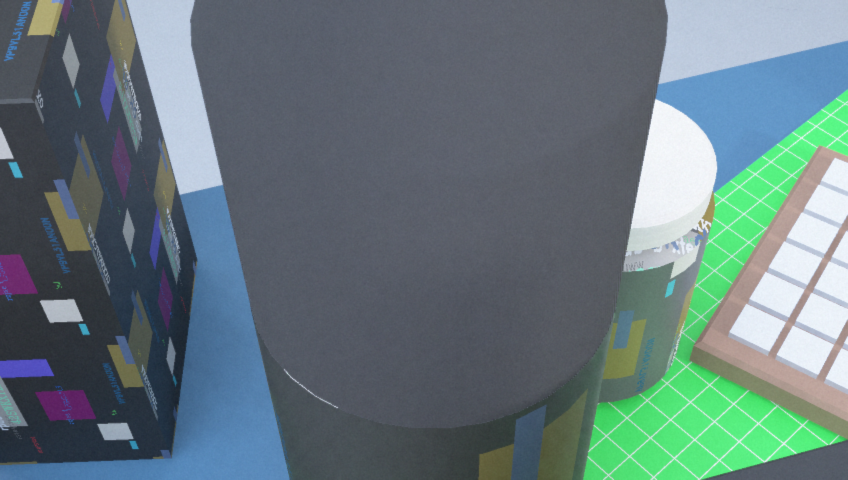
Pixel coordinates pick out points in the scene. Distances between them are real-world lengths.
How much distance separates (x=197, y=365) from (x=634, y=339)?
6.74 inches

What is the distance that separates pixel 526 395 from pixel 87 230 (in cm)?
14.5

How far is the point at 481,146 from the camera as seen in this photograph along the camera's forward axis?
0.17 meters

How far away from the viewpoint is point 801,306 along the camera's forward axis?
1.406ft

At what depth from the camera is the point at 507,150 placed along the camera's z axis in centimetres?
17.5

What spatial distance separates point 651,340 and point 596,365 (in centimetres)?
13.9

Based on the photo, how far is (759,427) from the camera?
1.344 ft

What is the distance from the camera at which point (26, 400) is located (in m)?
0.37

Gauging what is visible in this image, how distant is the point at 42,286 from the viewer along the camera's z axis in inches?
12.84

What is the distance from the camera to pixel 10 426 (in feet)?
1.26

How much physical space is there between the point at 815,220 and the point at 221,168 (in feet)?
1.03

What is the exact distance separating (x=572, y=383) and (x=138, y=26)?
166.6cm

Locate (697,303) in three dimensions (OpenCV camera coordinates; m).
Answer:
(0.112, 0.026, 0.448)

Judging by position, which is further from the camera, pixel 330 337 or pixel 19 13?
pixel 19 13

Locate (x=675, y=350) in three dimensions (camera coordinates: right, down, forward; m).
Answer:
(0.095, 0.042, 0.413)

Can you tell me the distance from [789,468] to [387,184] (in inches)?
3.95

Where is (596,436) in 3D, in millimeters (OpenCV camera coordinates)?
(64, 73, 408)

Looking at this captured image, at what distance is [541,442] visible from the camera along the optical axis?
0.25 metres

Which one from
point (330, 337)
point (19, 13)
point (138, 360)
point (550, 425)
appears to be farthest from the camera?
point (138, 360)

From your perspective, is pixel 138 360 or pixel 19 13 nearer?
pixel 19 13

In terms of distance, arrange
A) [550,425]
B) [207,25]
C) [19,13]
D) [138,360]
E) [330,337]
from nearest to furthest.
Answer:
[207,25] → [330,337] → [550,425] → [19,13] → [138,360]

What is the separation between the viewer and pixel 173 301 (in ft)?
1.37

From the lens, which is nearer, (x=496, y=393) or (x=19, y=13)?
(x=496, y=393)
